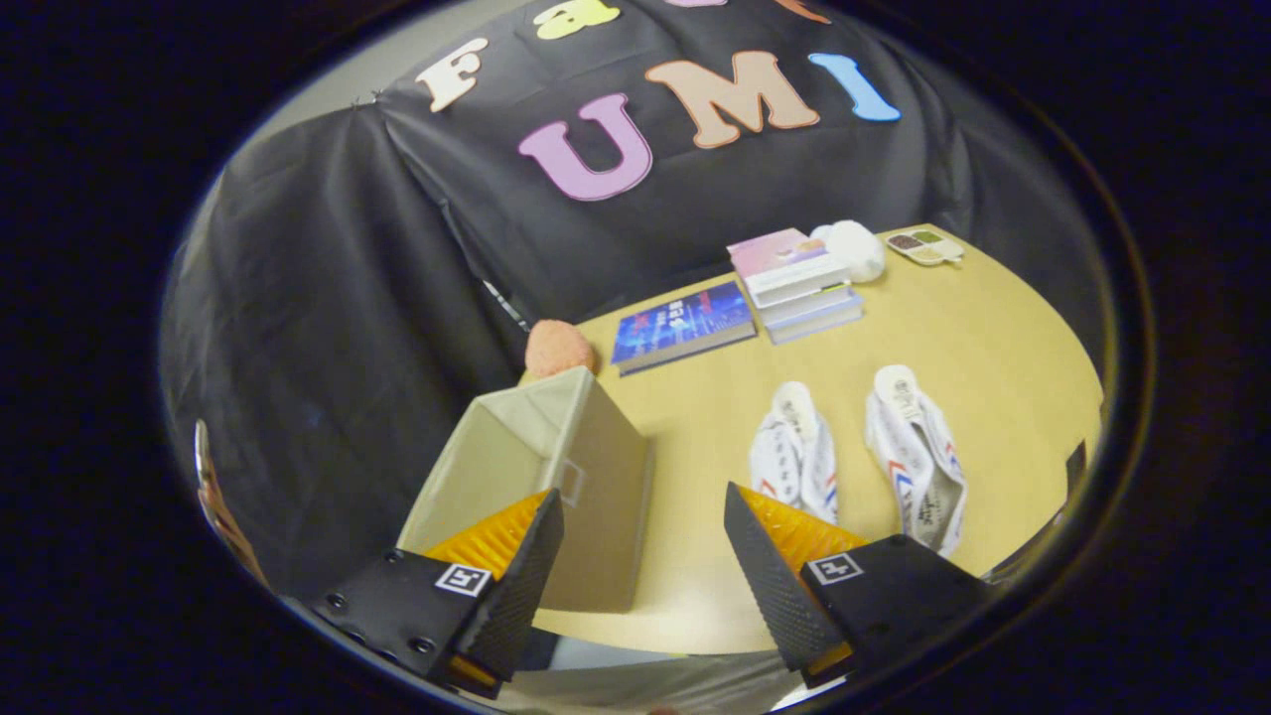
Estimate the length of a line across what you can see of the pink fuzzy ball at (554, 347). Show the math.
True span ≈ 13.8 cm
Edges: (525, 351), (592, 344)
Span in the image = √((592 - 525)² + (351 - 344)²) = 67 px
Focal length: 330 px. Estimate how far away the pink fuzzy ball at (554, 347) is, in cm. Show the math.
Depth = focal length × true span / span in the image = 330 × 13.8 / 67 = 68.0 cm
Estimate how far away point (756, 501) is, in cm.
11.5
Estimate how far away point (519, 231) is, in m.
0.799
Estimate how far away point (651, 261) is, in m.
0.847
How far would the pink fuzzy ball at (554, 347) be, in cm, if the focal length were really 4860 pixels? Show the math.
Depth = focal length × true span / span in the image = 4860 × 13.8 / 67 = 1001.0 cm
